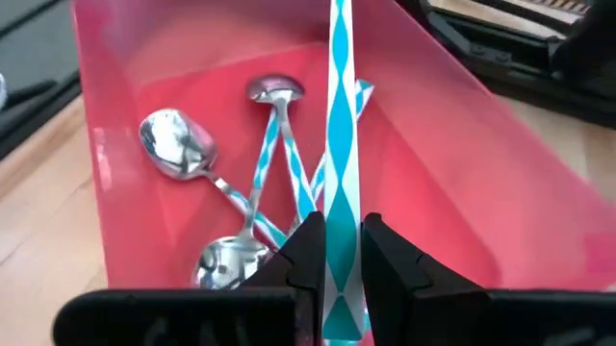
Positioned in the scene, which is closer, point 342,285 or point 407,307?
point 407,307

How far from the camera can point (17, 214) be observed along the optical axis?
0.17 m

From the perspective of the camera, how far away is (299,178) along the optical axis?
0.568 feet

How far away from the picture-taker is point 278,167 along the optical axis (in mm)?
193

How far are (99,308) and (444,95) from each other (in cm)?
19.3

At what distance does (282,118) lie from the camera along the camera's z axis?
19.6 cm

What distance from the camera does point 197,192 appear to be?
0.18 metres

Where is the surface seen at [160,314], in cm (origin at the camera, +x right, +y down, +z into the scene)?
(-1.7, 1.6, 3.4)

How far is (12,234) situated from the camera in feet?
0.53

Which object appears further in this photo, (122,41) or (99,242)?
(122,41)

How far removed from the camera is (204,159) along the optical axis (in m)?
0.18

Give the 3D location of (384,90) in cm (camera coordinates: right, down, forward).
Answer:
(5.2, -6.1, 22.7)

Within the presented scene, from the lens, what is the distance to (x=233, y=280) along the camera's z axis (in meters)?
0.14

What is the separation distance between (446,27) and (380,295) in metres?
0.25

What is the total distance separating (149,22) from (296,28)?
10.9 cm

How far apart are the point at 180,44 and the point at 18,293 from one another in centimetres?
17.6

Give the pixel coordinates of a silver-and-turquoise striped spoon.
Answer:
(339, 144)

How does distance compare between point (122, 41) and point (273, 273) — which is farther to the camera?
point (122, 41)
